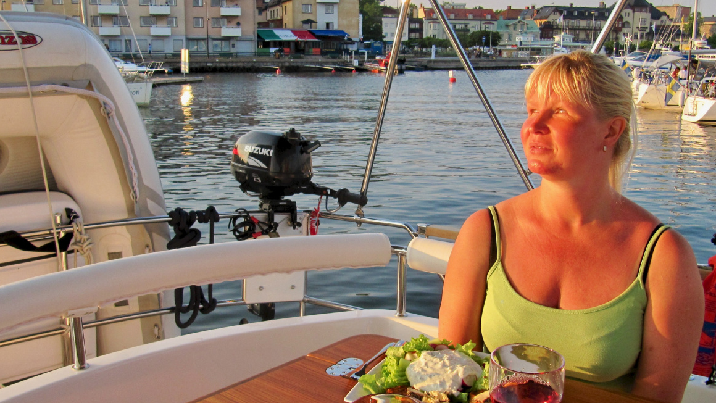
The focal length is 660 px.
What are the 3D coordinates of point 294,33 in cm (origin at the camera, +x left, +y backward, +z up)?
(577, -5985, 1525)

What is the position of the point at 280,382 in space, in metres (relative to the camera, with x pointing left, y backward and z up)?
(0.15, -1.28, -0.35)

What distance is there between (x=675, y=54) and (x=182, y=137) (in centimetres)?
2188

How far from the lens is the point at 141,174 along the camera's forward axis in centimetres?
306

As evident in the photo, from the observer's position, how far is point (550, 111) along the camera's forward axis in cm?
156

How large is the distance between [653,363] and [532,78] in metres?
0.73

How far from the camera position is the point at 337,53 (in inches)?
2375

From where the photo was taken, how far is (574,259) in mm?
1564

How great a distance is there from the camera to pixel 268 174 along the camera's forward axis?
10.1 ft

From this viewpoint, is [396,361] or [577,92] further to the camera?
[577,92]

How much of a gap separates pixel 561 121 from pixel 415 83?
130 feet

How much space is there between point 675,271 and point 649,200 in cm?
1071

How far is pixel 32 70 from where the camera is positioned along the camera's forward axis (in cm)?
269

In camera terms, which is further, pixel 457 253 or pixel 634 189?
pixel 634 189

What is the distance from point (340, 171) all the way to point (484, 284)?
11.1 meters

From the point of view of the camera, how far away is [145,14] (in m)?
49.6

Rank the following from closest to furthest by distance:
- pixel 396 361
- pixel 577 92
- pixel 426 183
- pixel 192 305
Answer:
pixel 396 361
pixel 577 92
pixel 192 305
pixel 426 183

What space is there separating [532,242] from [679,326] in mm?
374

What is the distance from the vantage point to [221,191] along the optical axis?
10988mm

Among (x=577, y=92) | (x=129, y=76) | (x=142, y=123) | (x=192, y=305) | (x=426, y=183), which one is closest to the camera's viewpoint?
(x=577, y=92)

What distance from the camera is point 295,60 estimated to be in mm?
52007

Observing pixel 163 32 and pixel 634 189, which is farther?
pixel 163 32

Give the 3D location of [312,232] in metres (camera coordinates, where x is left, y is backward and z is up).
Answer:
(0.21, -3.12, -0.15)
